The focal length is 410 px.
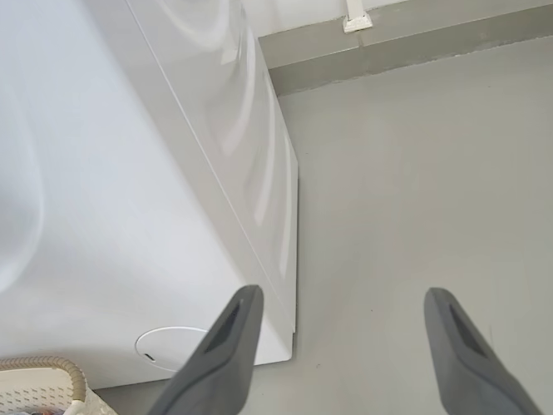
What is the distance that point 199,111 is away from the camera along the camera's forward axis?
1.150 ft

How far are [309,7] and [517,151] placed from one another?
0.656 metres

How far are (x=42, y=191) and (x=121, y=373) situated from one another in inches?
10.70

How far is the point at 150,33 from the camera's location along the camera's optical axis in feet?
0.966

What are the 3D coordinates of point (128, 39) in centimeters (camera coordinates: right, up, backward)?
(-9.0, 10.3, -26.7)

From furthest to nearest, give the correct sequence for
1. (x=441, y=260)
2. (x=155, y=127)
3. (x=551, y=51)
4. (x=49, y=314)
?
(x=551, y=51)
(x=441, y=260)
(x=49, y=314)
(x=155, y=127)

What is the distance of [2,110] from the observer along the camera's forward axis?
27.4 cm

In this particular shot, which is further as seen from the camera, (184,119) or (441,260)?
(441,260)

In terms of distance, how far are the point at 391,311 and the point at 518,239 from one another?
7.79 inches

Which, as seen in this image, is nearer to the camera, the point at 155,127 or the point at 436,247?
the point at 155,127

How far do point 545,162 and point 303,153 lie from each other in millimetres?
428

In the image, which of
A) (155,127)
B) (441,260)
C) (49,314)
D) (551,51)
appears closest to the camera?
(155,127)

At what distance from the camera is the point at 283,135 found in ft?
2.215

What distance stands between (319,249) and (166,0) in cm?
38.6

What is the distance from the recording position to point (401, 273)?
1.733 feet

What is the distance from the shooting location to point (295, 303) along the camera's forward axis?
0.531m

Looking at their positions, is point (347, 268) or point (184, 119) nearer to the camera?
point (184, 119)

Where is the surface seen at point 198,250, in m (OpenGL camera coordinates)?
(-0.064, -0.036, -0.346)

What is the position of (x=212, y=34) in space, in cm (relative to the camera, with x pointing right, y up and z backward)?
(-6.2, 17.0, -42.0)

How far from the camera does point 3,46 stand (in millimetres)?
246

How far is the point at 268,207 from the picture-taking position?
0.498m

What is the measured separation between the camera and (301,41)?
3.358 ft

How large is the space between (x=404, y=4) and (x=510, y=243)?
0.776m
